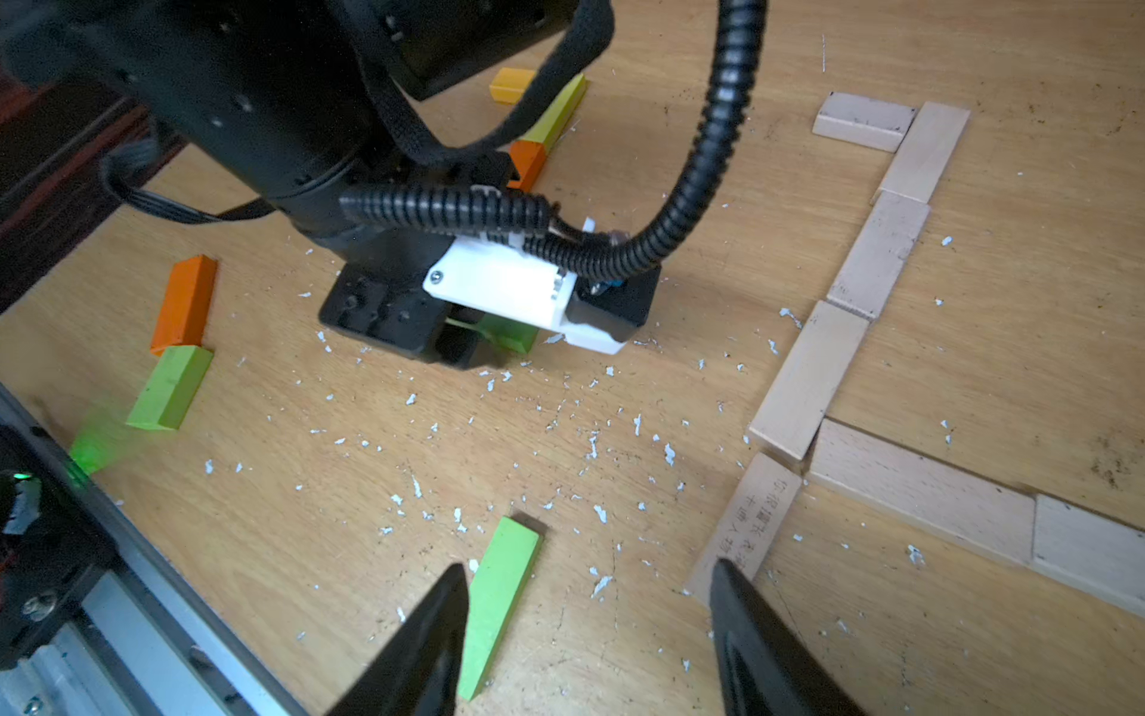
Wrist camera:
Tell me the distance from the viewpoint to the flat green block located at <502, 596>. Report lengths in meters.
It's about 0.205 meters away.
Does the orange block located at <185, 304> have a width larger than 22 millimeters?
yes
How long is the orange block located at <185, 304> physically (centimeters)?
About 8.4 centimeters.
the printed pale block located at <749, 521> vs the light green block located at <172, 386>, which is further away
I'd go with the light green block.
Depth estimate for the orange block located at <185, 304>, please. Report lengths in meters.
About 0.335 meters.
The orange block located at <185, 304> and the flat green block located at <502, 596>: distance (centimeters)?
approx 35.4 centimeters
